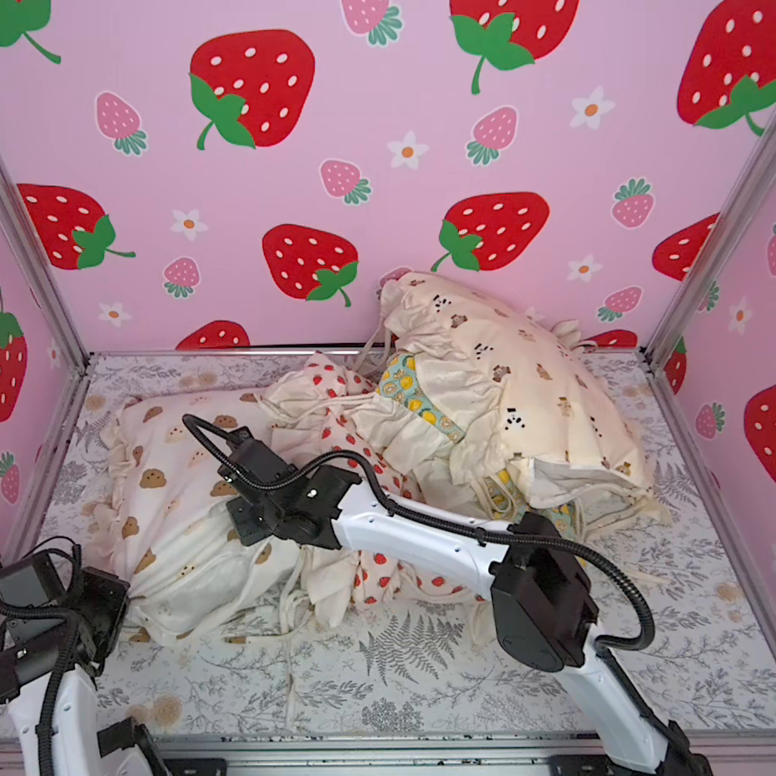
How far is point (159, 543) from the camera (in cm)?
83.8
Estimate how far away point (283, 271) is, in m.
1.151
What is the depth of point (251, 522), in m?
0.799
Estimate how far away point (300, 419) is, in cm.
97.3
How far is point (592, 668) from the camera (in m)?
0.583
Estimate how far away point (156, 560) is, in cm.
83.5
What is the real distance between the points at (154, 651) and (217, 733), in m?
0.148
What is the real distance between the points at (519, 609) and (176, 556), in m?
0.502
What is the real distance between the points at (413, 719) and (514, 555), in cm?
37.7
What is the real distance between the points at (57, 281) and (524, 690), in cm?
104.3
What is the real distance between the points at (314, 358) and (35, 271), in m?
0.519
